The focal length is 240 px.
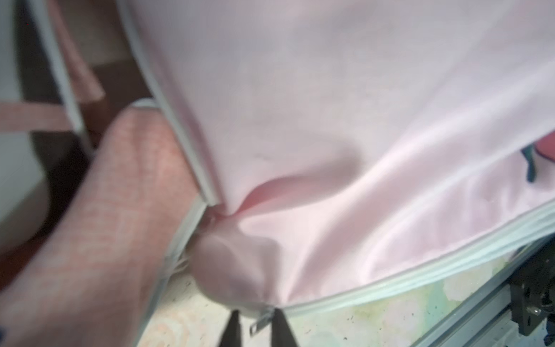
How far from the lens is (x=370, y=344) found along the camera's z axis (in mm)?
195

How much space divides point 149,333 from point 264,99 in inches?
4.76

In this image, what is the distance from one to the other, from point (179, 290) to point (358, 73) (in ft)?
0.39

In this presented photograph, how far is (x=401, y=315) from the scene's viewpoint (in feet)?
0.68

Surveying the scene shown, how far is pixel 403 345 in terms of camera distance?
0.21m

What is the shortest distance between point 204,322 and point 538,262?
1.184ft

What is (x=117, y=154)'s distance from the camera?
59 mm

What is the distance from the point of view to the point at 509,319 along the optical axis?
11.41 inches

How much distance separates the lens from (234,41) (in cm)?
5.6

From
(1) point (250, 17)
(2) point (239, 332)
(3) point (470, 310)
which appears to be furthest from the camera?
(3) point (470, 310)

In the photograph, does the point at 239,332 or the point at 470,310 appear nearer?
the point at 239,332

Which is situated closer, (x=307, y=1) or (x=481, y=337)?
(x=307, y=1)

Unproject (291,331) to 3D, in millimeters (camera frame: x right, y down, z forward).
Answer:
(4, 47, 77)

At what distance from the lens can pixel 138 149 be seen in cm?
6.2

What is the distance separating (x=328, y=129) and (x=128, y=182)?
2.16 inches

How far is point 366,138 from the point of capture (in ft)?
0.22

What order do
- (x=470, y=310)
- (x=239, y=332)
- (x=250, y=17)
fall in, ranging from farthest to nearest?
1. (x=470, y=310)
2. (x=239, y=332)
3. (x=250, y=17)

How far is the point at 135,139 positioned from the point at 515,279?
37.8 centimetres

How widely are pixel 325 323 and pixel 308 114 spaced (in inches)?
6.05

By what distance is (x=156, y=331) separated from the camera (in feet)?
0.38

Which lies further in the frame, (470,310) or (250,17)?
(470,310)

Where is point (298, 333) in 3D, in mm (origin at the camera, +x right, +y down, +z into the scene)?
(13, 96, 157)

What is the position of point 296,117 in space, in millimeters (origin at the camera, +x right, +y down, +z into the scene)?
(5, -14, 64)
